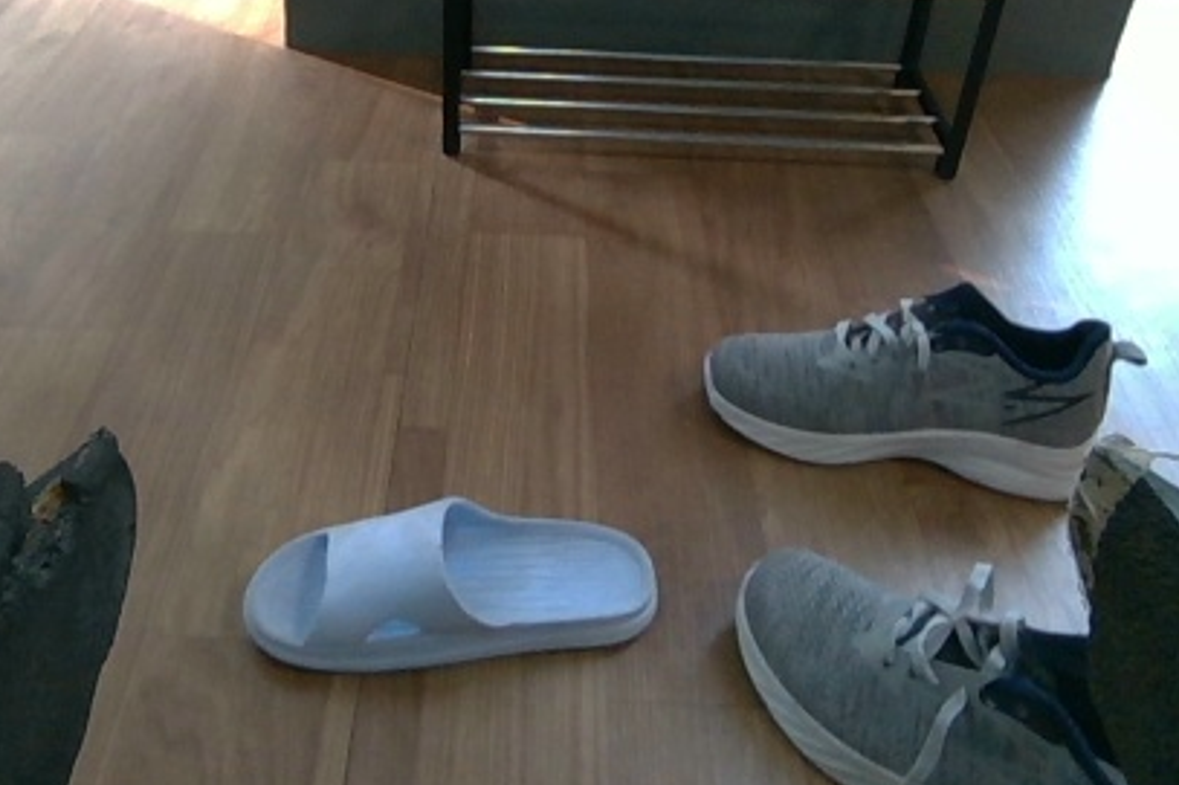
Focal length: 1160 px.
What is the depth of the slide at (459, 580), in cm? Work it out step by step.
True size ≈ 23.6 cm
Edge pixels: (245, 605), (650, 558)
Size in pixels = √((650 - 245)² + (605 - 558)²) = 408 px
Depth = focal length × true size / size in pixels = 1160 × 23.6 / 408 = 67.1 cm
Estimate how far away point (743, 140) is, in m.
1.12
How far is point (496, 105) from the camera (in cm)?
119.9
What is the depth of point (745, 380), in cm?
78.7
